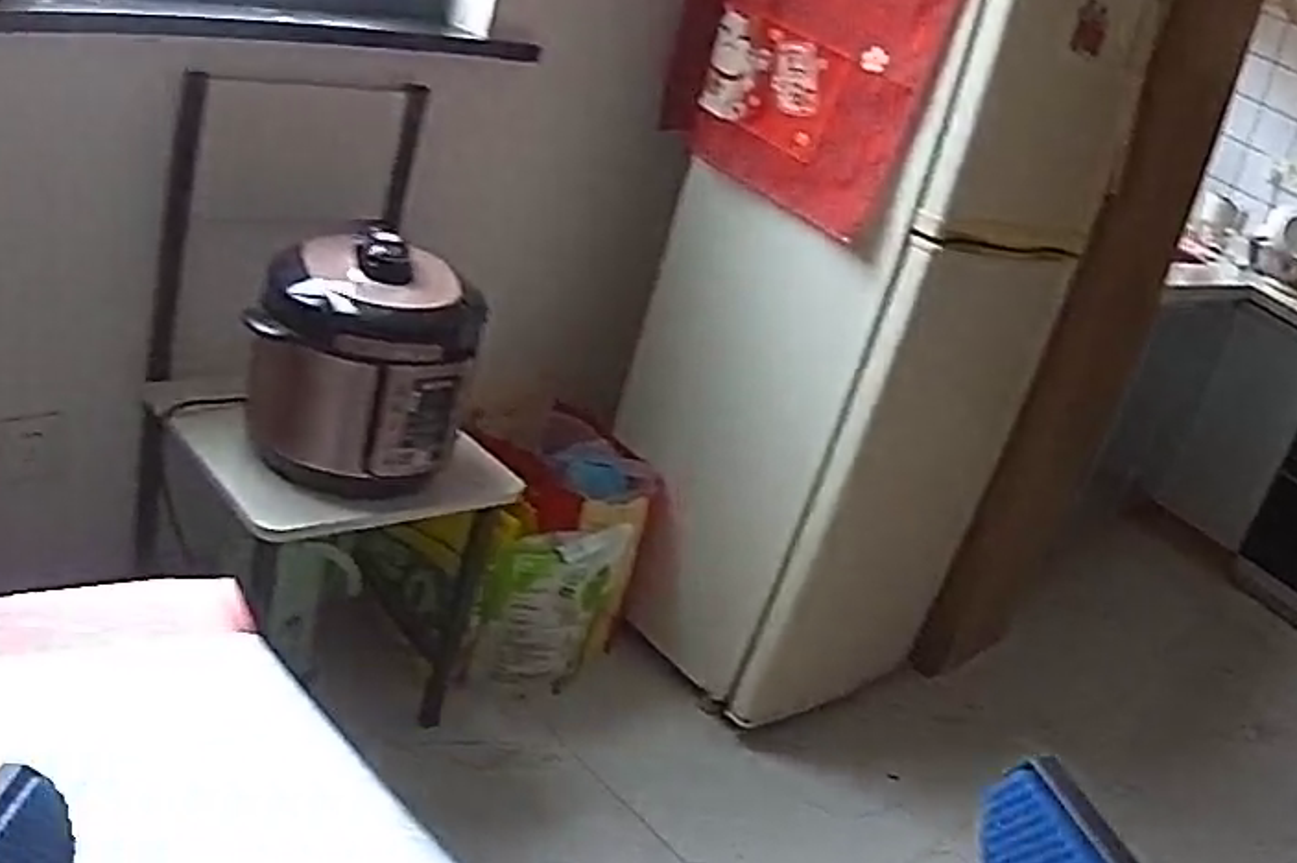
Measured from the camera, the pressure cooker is one hundred twenty-five centimetres away.
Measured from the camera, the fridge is one hundred sixty-one centimetres away.
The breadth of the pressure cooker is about twenty-seven centimetres.
